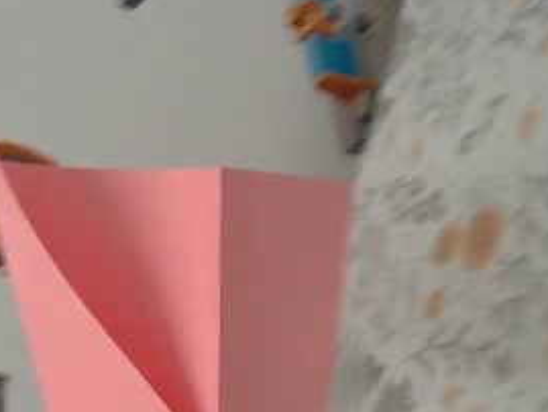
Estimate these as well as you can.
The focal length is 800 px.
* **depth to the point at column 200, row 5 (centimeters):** 72.5
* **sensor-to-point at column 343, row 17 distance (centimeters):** 76.8
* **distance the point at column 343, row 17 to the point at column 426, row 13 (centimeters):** 14.1
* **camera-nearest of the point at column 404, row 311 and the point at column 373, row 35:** point at column 404, row 311
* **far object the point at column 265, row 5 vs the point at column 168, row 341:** point at column 265, row 5
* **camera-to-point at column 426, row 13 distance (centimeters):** 64.0
